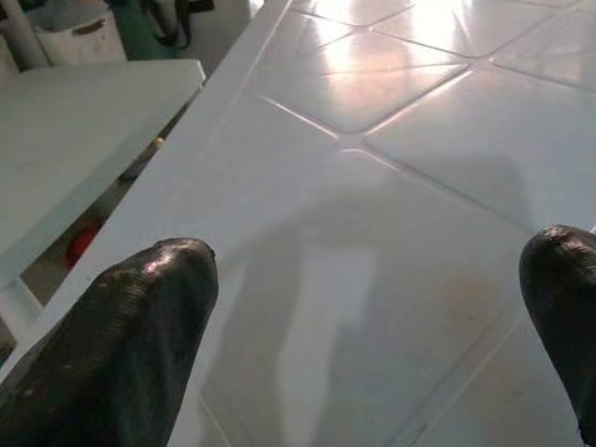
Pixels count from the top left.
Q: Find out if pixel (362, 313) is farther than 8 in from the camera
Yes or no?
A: No.
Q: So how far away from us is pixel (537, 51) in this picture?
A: 11.1 in.
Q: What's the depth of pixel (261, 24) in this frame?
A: 17.2 in.
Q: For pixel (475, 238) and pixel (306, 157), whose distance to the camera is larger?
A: Pixel (306, 157).
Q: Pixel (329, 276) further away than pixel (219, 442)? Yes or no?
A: Yes.
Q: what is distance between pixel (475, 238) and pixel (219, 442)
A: 3.8 in.
